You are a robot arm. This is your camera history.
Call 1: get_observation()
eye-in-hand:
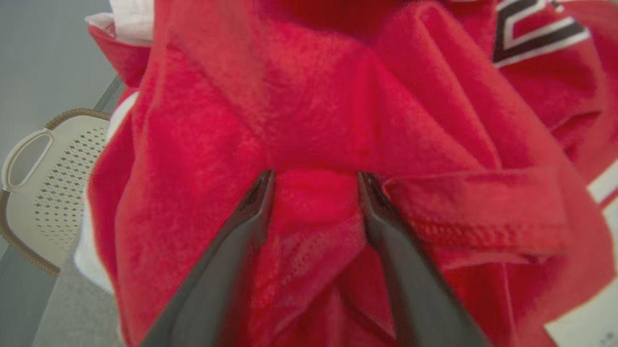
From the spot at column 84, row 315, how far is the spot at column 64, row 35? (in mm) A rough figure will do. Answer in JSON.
{"estimate_mm": 533}
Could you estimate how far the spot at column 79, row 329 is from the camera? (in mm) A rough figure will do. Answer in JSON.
{"estimate_mm": 115}
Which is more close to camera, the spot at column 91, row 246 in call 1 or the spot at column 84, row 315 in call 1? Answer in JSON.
{"estimate": "spot at column 91, row 246 in call 1"}
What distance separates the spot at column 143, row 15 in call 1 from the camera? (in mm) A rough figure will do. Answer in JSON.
{"estimate_mm": 109}
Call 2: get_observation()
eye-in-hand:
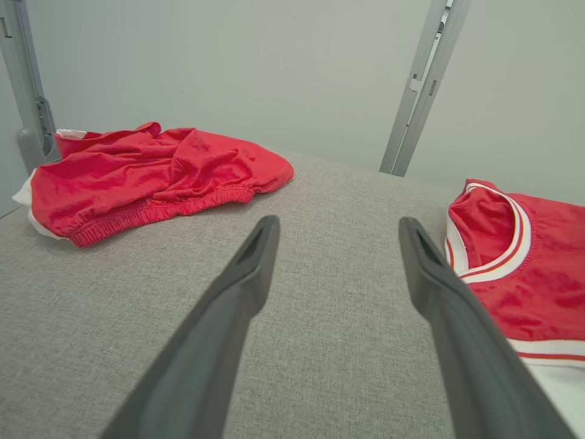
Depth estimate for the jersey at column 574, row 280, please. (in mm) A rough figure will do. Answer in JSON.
{"estimate_mm": 222}
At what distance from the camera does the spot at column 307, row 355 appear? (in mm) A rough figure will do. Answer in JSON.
{"estimate_mm": 209}
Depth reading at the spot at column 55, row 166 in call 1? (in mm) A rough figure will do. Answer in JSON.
{"estimate_mm": 410}
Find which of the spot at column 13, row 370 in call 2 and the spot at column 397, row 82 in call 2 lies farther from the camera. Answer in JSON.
{"estimate": "spot at column 397, row 82 in call 2"}
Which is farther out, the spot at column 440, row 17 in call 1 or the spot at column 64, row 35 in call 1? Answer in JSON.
{"estimate": "spot at column 64, row 35 in call 1"}
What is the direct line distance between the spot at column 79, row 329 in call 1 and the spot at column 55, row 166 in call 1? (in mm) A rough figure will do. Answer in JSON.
{"estimate_mm": 462}
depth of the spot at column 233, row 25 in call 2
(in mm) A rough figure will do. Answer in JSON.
{"estimate_mm": 701}
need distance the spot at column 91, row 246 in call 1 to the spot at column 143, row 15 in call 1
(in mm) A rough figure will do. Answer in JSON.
{"estimate_mm": 106}
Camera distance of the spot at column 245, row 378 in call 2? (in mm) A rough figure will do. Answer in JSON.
{"estimate_mm": 196}
